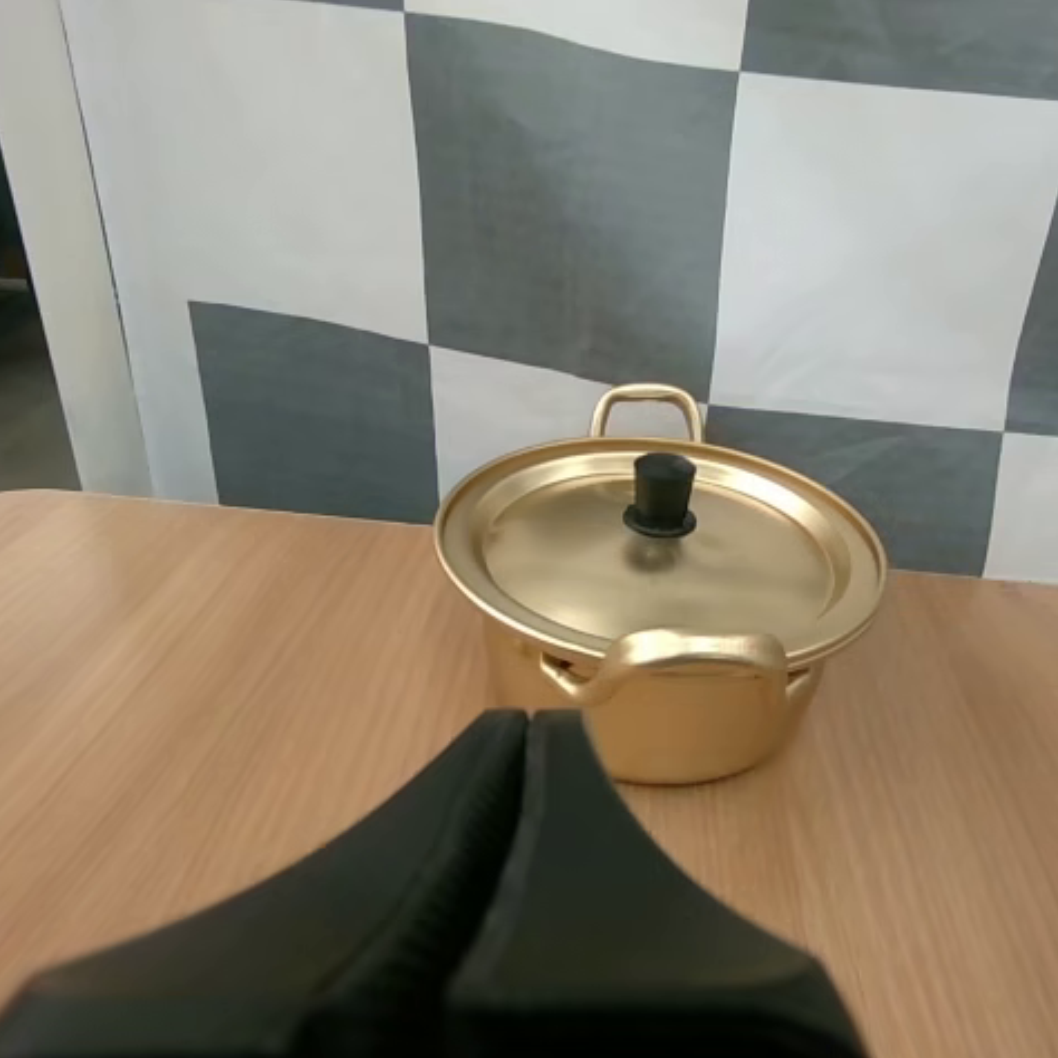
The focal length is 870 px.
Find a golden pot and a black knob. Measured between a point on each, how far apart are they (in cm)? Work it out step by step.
Golden pot: pixel (688, 603), depth: about 29.3 cm
Black knob: pixel (659, 514), depth: about 32.4 cm
Gap in the image plane: about 3.2 cm
Depth gap = 32.4 - 29.3 = 3.1 cm
Straight-line distance = sqrt(gap in the image plane^2 + depth gap^2) = sqrt(3.2^2 + 3.1^2) = 4.5 cm
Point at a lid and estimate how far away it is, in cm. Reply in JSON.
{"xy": [579, 543], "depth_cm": 32.1}
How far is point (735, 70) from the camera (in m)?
0.41
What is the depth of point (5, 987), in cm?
23.2
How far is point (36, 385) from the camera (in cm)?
216.7
